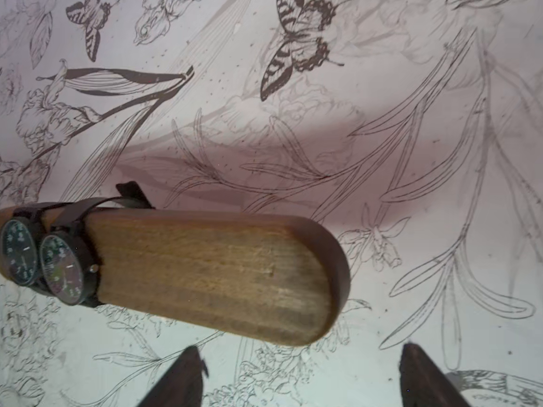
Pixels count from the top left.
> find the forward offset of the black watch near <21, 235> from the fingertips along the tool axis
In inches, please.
3.8 inches
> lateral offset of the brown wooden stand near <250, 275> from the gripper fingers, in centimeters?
left: 2.2 centimeters
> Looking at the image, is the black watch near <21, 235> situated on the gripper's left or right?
left
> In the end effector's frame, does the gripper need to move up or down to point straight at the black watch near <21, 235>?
down
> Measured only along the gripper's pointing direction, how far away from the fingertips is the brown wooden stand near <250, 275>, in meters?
0.042 meters
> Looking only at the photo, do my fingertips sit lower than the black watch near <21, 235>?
yes
